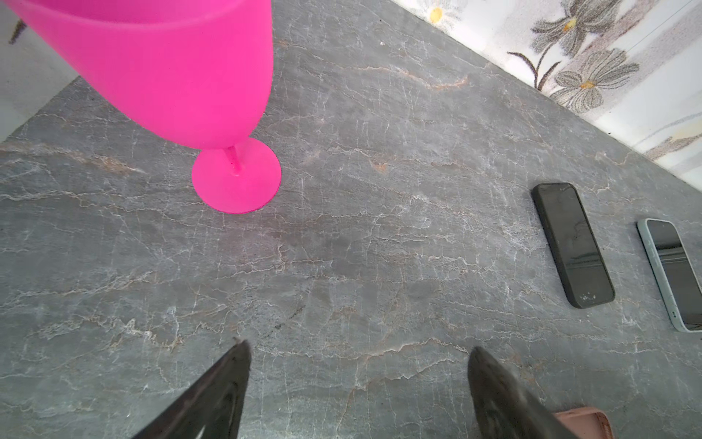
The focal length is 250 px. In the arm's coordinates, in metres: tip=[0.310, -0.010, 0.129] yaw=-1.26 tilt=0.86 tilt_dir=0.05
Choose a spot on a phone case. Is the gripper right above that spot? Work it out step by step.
Phone case: at (571, 297)
Going straight down, the gripper lands at: (313, 334)
Offset right in the picture ≈ 0.302 m
Offset up in the picture ≈ 0.030 m
Picture right, in the arm's axes = (cos(yaw), sin(yaw)) = (cos(-1.26), sin(-1.26)) = (0.306, -0.952)
Picture up, in the arm's axes = (-sin(yaw), cos(yaw)) = (0.952, 0.306)
Move = offset right × picture right + offset up × picture up = 0.302 × (0.306, -0.952) + 0.030 × (0.952, 0.306) = (0.121, -0.278) m
Goal = tip + move = (0.310, -0.010) + (0.121, -0.278) = (0.431, -0.288) m
Distance to move = √(0.121² + (-0.278)²) = 0.303 m
Lined up (within 0.02 m)? 0.303 ≥ 0.02, so no
